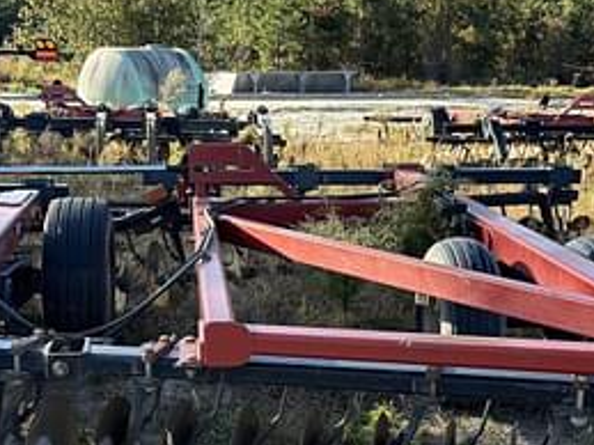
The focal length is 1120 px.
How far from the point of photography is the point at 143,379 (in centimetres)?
298

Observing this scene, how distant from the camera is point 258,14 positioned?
33.1 meters

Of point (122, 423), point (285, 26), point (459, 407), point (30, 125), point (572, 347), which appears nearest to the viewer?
point (572, 347)

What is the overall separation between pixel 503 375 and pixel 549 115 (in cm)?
938

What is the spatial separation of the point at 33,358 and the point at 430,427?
151 cm

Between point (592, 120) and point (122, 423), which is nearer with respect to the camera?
point (122, 423)

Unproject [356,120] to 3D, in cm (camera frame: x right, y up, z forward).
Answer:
(96, 161, 1815)

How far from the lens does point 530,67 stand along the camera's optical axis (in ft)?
118

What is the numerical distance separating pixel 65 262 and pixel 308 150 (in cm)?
763

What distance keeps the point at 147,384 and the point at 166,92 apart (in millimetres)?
14572

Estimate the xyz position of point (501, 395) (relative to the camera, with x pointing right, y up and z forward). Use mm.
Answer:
(517, -438, 2800)

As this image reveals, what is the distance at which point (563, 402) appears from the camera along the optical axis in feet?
9.10

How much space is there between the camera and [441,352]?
9.09 ft

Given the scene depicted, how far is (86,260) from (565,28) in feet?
110

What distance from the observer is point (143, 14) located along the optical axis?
82.2 feet

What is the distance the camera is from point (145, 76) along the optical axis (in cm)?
1838

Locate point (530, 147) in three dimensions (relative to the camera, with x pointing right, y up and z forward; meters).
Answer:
(2.71, 0.85, 13.10)

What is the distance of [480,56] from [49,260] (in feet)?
104

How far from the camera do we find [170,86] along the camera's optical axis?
56.9 feet

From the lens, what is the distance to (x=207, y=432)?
3.81 metres

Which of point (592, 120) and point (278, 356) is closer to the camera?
point (278, 356)

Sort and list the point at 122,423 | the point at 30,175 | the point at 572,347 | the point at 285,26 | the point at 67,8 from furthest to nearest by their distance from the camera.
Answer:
1. the point at 285,26
2. the point at 67,8
3. the point at 30,175
4. the point at 122,423
5. the point at 572,347

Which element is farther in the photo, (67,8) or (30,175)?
(67,8)
